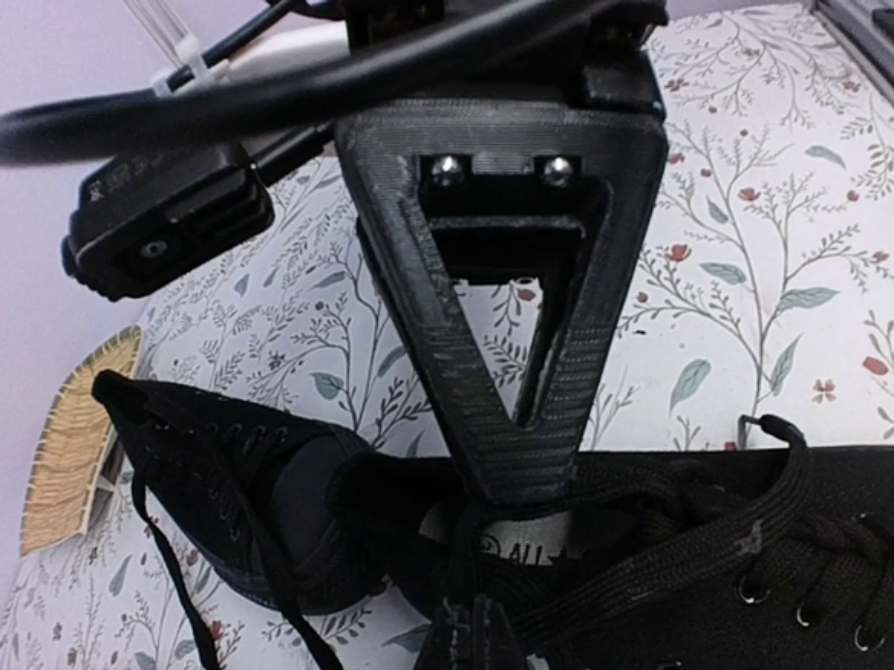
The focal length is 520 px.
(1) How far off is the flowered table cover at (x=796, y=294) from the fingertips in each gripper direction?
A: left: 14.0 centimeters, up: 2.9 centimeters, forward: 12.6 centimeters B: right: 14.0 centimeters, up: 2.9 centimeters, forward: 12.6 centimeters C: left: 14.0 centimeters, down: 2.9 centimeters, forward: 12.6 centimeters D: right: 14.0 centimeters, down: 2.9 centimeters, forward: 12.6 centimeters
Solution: B
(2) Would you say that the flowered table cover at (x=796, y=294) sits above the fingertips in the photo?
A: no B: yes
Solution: B
